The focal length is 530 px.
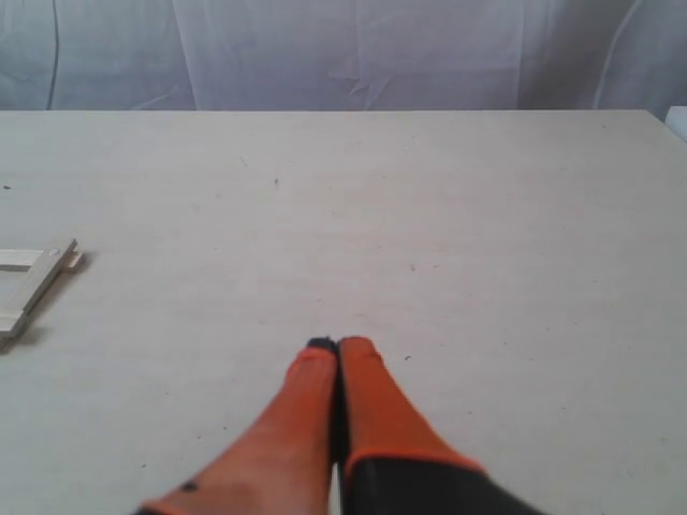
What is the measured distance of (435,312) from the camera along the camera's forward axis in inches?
14.73

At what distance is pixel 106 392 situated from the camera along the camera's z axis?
0.32 metres

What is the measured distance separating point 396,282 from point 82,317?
0.745ft

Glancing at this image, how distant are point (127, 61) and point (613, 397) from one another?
0.74 m

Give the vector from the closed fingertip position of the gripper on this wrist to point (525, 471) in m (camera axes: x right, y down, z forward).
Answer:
(0.096, 0.091, 0.158)

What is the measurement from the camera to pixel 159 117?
0.66 meters

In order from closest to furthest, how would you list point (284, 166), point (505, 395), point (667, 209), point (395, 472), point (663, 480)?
point (395, 472)
point (663, 480)
point (505, 395)
point (667, 209)
point (284, 166)

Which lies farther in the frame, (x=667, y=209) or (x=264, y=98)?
(x=264, y=98)

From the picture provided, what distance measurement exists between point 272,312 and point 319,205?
14.4cm

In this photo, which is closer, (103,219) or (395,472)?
(395,472)

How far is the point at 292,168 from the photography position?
0.55m

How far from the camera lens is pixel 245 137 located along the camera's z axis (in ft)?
2.02

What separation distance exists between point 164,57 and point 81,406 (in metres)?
0.57

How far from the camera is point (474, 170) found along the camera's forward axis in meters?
0.54

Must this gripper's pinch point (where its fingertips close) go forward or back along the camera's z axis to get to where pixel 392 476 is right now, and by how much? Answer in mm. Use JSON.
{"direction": "back", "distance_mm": 54}

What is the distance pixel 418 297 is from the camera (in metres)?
0.39

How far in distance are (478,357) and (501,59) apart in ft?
1.72

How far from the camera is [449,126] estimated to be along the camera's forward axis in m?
0.63

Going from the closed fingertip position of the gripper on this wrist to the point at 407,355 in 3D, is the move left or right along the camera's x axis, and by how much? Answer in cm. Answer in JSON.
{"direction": "right", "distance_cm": 4.3}

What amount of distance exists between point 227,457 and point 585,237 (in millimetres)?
434

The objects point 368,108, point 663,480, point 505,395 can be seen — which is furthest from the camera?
point 368,108

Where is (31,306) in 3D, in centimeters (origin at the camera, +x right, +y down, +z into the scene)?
(-22.1, 5.0, 38.0)

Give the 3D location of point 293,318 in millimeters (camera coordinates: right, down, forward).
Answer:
(-34, 58, 371)

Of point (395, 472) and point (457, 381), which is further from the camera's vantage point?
point (457, 381)

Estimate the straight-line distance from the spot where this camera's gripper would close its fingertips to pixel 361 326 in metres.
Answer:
0.25

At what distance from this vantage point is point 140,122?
2.132 feet

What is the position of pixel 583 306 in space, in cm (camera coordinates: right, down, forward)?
(17.1, 5.0, 37.8)
